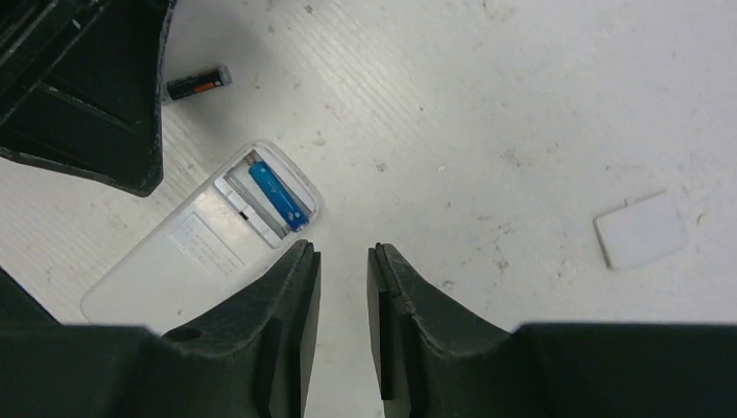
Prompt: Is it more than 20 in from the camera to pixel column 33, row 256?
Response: No.

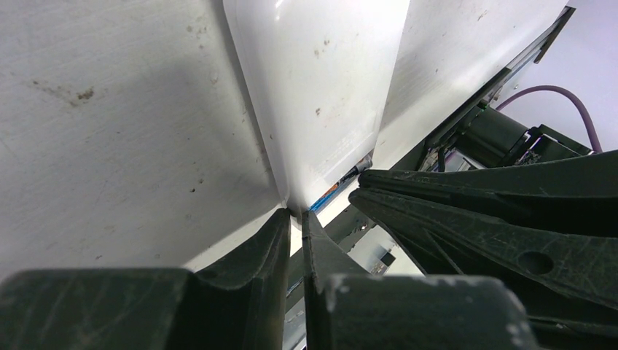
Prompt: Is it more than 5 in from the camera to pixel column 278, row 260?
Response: No.

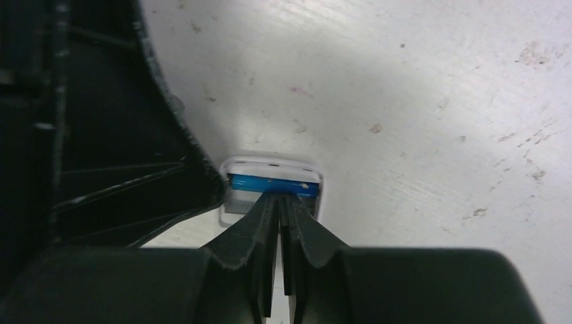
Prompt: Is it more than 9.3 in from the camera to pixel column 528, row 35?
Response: No.

